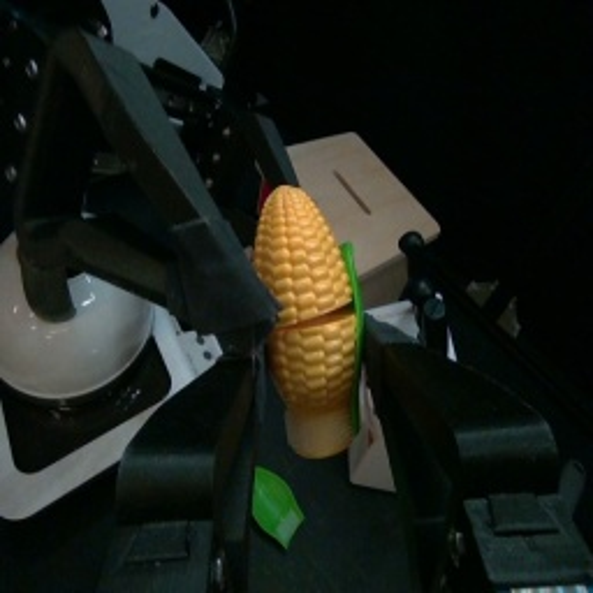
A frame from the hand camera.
Question: Work out how far point (133,392) is from the camera's viewpoint.
Answer: Relative to the camera, point (133,392) sits at a depth of 29.0 centimeters.

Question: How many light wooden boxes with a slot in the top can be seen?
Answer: Just one

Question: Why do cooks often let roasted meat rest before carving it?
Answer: Resting helps the meat hold on to its juices when it is cut.

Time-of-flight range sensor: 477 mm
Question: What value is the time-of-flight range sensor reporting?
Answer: The time-of-flight range sensor is reporting 477 mm.

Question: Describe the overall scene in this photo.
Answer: A yellow toy corn cob with a split across its middle sits between black gripper parts in a dimly lit workspace. A small green leaf-shaped piece lies on the dark surface below it. A shiny white rounded object is on the left, and a pale wooden box with a slot stands in the background.

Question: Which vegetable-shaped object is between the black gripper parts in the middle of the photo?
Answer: The corn cob

